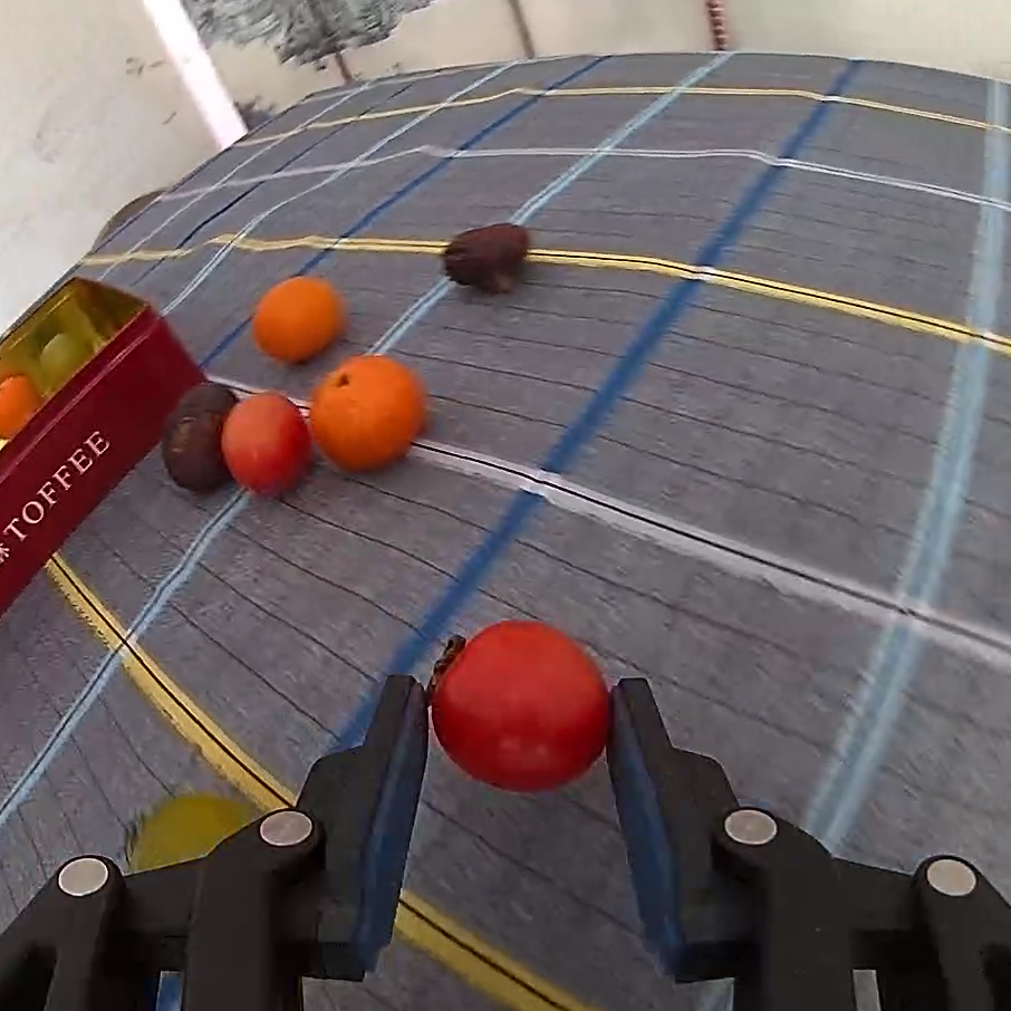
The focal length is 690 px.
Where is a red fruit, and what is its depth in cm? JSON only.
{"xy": [521, 705], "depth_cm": 10.9}
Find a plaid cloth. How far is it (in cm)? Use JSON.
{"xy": [910, 388], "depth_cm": 17.6}
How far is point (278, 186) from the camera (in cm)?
46.3
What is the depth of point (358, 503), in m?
0.209
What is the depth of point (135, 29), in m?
1.280
